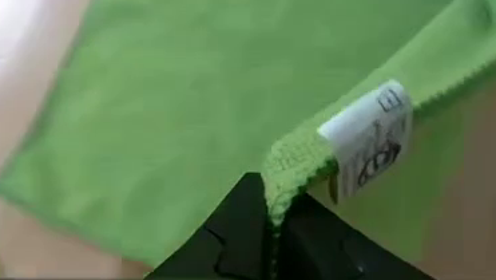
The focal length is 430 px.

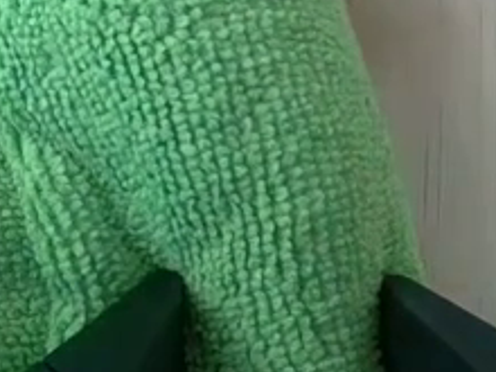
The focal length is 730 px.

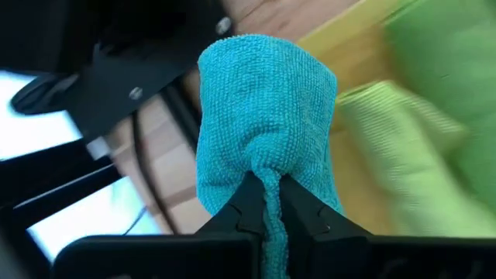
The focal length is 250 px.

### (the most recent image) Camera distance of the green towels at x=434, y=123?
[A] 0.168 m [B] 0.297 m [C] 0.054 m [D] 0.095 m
[A] 0.168 m

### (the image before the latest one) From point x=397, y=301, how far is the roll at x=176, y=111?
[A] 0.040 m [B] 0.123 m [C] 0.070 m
[A] 0.040 m

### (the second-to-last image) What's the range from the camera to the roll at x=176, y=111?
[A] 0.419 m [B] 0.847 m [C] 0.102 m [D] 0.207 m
[C] 0.102 m

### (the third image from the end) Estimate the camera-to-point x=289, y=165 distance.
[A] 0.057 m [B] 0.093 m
[B] 0.093 m

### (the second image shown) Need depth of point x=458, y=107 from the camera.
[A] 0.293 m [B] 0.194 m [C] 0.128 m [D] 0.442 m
[C] 0.128 m

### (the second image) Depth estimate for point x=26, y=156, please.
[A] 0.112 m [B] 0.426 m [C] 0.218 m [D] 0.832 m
[A] 0.112 m

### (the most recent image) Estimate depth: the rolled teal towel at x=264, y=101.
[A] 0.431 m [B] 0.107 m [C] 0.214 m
[B] 0.107 m

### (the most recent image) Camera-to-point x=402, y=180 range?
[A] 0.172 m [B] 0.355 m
[A] 0.172 m

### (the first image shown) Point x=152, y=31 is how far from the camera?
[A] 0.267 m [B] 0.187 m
[A] 0.267 m

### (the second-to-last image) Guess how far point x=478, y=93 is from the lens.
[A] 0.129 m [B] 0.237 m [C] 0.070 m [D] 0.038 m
[A] 0.129 m

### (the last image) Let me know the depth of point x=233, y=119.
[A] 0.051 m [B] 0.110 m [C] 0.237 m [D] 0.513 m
[B] 0.110 m

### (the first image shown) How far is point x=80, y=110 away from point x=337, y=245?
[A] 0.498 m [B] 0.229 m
[B] 0.229 m

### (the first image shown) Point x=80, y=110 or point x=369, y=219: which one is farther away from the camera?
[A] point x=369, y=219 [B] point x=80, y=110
[B] point x=80, y=110

